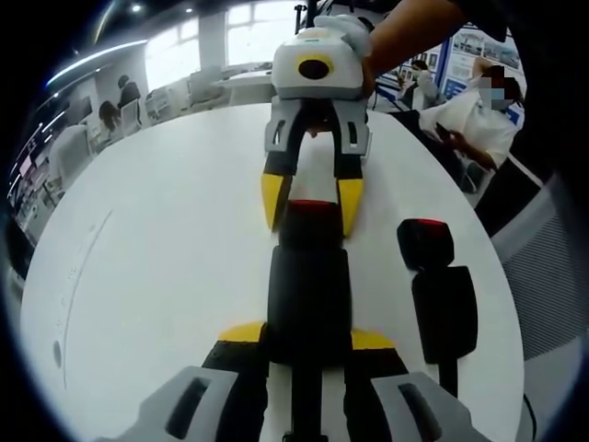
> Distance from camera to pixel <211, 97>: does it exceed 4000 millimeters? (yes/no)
No.
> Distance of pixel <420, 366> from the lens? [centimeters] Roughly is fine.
Depth: 10 centimeters.
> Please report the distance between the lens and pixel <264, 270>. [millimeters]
The depth is 154 millimeters.
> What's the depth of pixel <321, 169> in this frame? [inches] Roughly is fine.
10 inches from the camera.
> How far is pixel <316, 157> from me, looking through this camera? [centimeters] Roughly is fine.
Approximately 26 centimeters.
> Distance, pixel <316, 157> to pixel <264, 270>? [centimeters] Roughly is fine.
Looks like 18 centimeters.
